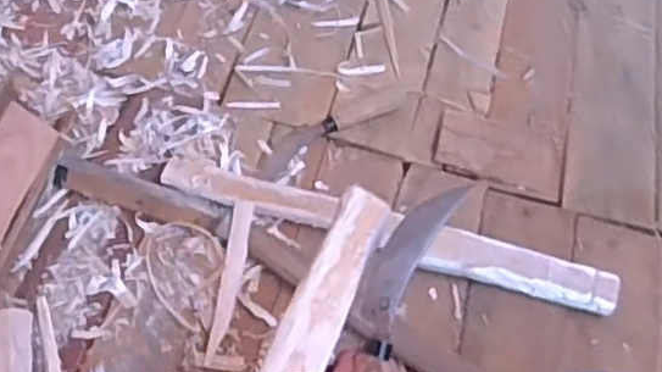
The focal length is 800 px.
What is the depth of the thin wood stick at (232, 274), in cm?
75.4
